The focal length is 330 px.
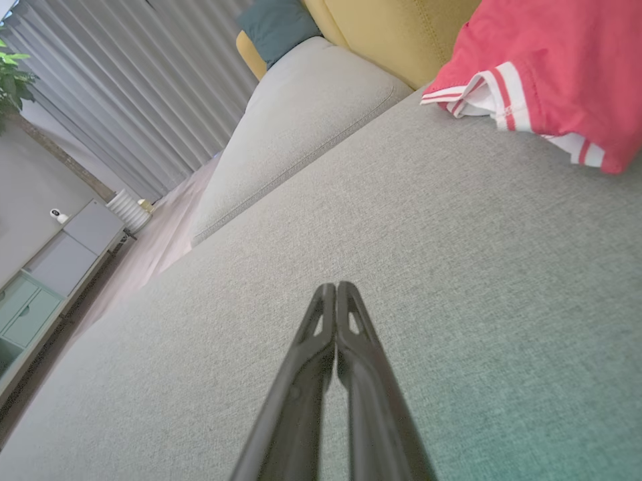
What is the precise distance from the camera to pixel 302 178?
0.399m

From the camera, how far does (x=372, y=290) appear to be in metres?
0.191

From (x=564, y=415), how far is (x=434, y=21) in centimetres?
53.9

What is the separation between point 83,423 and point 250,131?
81.3 centimetres

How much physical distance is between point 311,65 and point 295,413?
1283 millimetres

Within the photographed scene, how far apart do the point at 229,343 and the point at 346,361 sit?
189 millimetres

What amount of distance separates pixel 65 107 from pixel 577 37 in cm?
448.7

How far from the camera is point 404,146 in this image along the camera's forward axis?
28.8cm

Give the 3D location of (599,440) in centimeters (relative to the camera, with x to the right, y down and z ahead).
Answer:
(9.3, 6.6, 9.8)

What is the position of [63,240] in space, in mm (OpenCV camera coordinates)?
(-1935, -2, 2510)

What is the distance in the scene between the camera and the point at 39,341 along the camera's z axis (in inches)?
76.61

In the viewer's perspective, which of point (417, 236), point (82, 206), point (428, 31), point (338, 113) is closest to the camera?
point (417, 236)

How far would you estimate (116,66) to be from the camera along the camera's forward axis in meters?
3.334

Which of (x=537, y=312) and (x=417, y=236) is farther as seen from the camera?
(x=417, y=236)

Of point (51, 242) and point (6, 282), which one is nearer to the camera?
point (6, 282)

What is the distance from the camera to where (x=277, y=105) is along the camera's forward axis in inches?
38.05

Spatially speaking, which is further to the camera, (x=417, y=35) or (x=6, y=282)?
(x=6, y=282)

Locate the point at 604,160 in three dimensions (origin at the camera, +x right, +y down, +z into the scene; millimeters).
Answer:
(127, -36, 142)

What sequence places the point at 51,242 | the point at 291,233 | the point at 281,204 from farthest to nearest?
the point at 51,242 → the point at 281,204 → the point at 291,233

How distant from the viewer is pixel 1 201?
2.515 metres

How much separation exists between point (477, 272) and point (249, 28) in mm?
2882

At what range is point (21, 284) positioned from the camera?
2.046 metres

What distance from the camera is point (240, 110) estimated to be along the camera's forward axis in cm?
360.3
